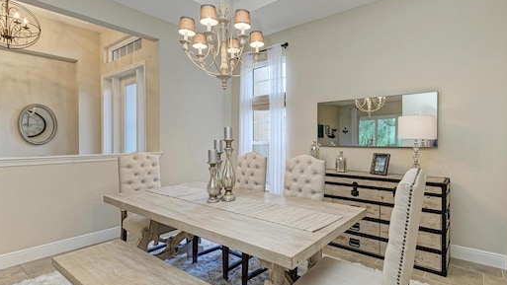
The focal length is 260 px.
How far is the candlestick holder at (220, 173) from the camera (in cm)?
223.6
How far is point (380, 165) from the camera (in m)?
3.018
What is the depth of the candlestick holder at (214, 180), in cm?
220.5
